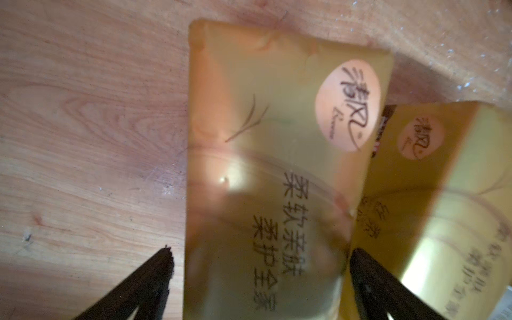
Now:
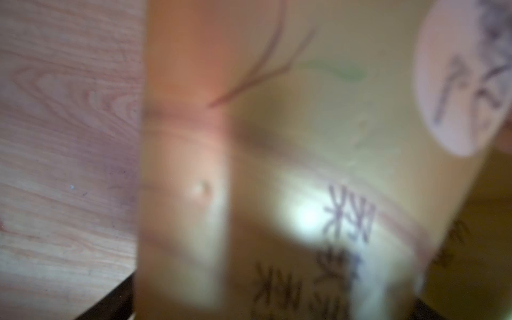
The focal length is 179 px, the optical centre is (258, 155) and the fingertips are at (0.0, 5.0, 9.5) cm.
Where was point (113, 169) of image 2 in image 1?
[134, 174]
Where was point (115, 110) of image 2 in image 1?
[138, 129]
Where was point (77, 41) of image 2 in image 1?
[113, 80]
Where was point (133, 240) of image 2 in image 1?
[147, 232]
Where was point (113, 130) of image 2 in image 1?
[135, 144]
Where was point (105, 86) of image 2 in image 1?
[132, 112]
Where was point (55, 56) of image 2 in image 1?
[96, 90]
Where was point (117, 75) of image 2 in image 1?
[141, 104]
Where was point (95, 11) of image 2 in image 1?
[128, 59]
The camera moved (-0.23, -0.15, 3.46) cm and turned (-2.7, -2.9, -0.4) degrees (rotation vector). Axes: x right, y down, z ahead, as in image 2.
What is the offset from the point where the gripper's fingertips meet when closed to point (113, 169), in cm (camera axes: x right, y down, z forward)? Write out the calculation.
Match in image 1: (134, 174)
Lens distortion: small
Without the rotation = (134, 174) rotated by (2.7, 2.9, 0.4) degrees = (147, 164)
Shift in x = 147 - 113 = 34 px
Pixels from centre = 147 - 258 = -111 px
Depth = (focal length * move right - pixels from centre * move ahead) / shift = (179 * (-0.23) - (-111) * 3.46) / 34 = (-41.17 - (-384.06)) / 34 = 342.89 / 34 = 10.1 cm
Right of the camera = (x - centre x) * depth / focal length = (113 - 258) * 10.1 / 179 = -8.2 cm
Down from the camera = (y - centre y) * depth / focal length = (169 - 155) * 10.1 / 179 = 0.8 cm
From the fingertips = (right, down, depth) - fingertips = (-8.2, 0.8, 10.1) - (0.0, 5.0, 9.5) = (-8.2, -4.2, 0.6) cm
Between the fingers? no
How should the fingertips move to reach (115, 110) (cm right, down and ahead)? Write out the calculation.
Match in image 1: (138, 129)
Lens distortion: small
Without the rotation = (138, 129) rotated by (2.7, 2.9, 0.4) degrees = (150, 120)
Shift in x = 150 - 115 = 35 px
Pixels from centre = 150 - 258 = -108 px
Depth = (focal length * move right - pixels from centre * move ahead) / shift = (179 * (-0.23) - (-108) * 3.46) / 35 = (-41.17 - (-373.68)) / 35 = 332.51 / 35 = 9.5 cm
Right of the camera: about -7.6 cm
Down from the camera: about -2.2 cm
From the fingertips = (right, down, depth) - fingertips = (-7.6, -2.2, 9.5) - (0.0, 5.0, 9.5) = (-7.6, -7.2, 0.0) cm
Between the fingers? no
